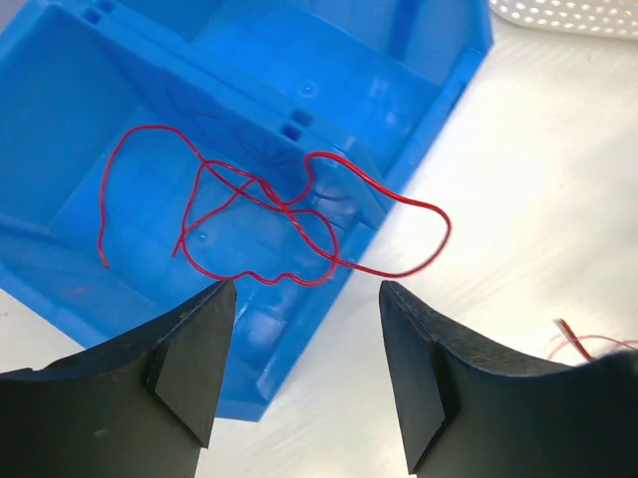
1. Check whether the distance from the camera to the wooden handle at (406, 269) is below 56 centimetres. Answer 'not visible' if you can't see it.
not visible
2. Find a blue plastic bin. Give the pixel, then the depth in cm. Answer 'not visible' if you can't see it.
(349, 60), 33.2 centimetres
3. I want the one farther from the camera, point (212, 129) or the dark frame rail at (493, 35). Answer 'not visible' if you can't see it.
not visible
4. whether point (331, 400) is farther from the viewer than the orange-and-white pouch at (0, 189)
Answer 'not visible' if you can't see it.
not visible
